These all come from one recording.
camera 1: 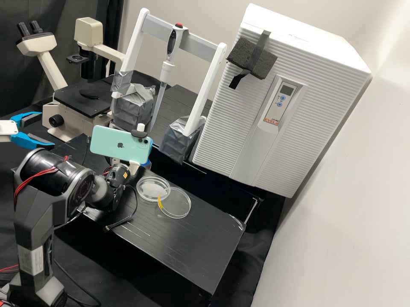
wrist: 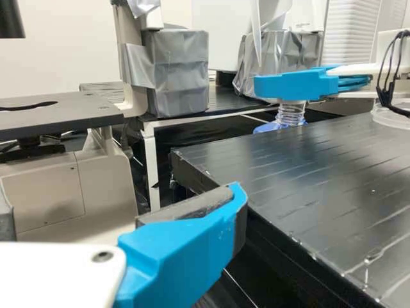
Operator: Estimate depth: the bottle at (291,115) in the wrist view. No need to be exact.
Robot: Around 0.37 metres.
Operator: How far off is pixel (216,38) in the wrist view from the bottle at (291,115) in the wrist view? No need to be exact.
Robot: Estimated: 0.36 metres.
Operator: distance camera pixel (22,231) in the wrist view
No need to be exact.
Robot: 0.33 metres or so.
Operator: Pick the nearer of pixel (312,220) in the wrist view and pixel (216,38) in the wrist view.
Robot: Closer: pixel (312,220) in the wrist view
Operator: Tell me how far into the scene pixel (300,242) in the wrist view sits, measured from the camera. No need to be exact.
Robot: 0.15 metres from the camera.
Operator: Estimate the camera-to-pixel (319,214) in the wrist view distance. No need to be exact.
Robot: 0.17 metres, roughly.
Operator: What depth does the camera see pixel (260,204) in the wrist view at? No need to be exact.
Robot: Pixel (260,204) in the wrist view sits about 0.18 metres away.
